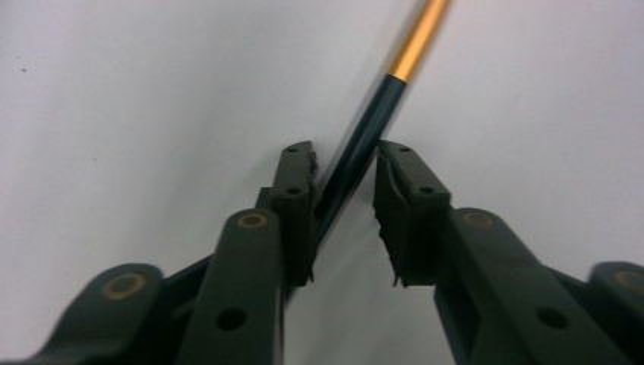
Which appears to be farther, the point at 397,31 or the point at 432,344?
the point at 432,344

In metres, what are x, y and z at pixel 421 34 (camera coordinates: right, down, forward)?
(0.029, -0.044, 0.097)

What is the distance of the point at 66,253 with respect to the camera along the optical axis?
0.11 meters

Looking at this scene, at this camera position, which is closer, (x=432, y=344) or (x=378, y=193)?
(x=378, y=193)

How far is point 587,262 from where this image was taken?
112 millimetres

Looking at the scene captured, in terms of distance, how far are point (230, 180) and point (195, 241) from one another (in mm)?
24

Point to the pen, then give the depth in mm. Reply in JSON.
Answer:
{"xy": [363, 137], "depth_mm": 103}

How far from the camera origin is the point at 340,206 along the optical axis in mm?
107

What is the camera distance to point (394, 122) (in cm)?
10.2

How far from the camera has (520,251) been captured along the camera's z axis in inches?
2.43

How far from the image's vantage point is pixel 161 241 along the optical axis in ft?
0.36

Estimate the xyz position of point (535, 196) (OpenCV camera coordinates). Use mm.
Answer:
(70, 5, 107)

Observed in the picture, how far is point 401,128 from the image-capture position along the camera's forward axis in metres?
0.10

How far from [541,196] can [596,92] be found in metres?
0.04

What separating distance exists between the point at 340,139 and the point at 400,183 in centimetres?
3.0

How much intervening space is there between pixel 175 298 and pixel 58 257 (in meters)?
0.08

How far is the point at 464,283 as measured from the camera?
2.49 inches
